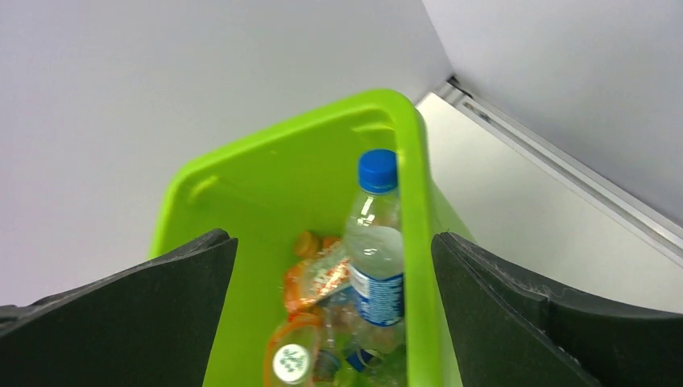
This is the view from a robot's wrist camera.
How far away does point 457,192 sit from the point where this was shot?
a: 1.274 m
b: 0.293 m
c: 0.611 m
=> c
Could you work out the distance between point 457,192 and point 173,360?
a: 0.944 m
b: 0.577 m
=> b
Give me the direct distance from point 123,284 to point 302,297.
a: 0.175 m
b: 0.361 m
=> b
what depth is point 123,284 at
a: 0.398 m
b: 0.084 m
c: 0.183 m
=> b
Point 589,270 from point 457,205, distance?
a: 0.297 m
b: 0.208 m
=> b
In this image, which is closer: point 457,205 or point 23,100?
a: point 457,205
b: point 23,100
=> b
